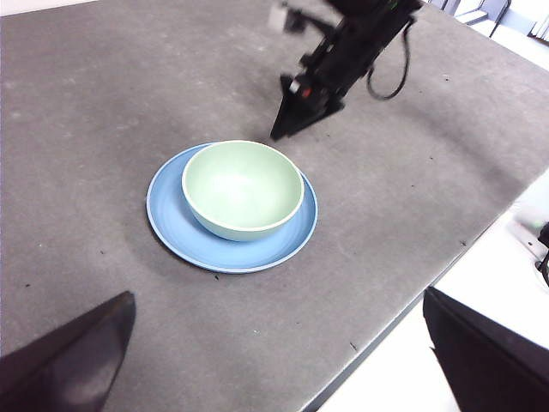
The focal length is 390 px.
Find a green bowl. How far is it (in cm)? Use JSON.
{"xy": [243, 188], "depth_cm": 49.3}
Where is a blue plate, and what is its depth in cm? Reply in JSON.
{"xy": [174, 223], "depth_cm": 44.3}
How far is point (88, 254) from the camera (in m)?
0.414
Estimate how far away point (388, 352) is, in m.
0.401
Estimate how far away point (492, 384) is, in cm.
8.8
